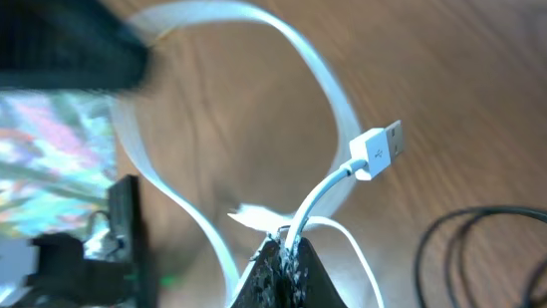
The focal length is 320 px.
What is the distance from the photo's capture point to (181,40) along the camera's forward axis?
76.2cm

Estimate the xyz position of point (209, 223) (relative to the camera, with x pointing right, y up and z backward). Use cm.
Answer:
(-9.6, -10.6, -49.3)

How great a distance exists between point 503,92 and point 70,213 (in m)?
1.392

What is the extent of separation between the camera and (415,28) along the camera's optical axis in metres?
0.449

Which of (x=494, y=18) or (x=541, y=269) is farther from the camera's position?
(x=494, y=18)

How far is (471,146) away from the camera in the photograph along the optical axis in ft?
1.146

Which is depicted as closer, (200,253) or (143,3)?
(200,253)

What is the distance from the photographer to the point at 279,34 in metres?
0.593

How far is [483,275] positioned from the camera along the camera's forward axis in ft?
0.978

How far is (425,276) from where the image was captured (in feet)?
1.055

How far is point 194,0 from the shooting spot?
2.539ft

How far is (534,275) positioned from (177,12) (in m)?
0.814

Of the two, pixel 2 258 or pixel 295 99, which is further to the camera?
pixel 295 99

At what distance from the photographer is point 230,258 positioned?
1.471ft

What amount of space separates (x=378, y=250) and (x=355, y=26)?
1.130 ft

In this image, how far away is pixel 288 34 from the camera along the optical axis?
0.580 meters

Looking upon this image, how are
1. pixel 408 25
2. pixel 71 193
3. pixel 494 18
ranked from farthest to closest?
pixel 71 193, pixel 408 25, pixel 494 18

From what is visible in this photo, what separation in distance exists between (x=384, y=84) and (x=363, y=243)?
216mm

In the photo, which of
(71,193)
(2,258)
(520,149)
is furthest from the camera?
(71,193)

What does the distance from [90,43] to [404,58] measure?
0.414 metres

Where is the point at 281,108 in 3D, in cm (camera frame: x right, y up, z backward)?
(1.3, 7.3, -51.5)

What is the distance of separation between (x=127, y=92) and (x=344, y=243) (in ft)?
1.033

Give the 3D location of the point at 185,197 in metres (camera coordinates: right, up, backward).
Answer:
(-0.146, -0.073, -0.541)
